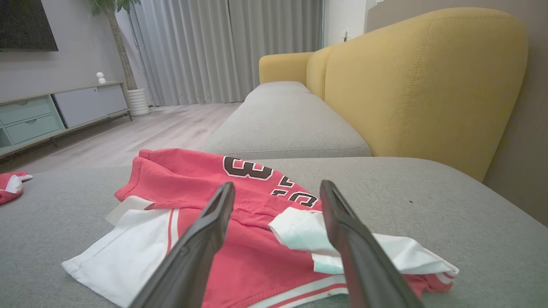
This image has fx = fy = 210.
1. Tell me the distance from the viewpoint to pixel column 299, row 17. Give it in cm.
315.1 cm
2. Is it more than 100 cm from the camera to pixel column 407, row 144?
nope
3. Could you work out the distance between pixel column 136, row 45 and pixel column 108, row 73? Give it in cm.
92.3 cm
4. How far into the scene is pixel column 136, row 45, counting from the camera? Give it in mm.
3327 mm
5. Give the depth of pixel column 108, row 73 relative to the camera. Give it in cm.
274.5 cm
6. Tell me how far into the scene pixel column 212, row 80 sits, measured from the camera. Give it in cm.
356.3 cm
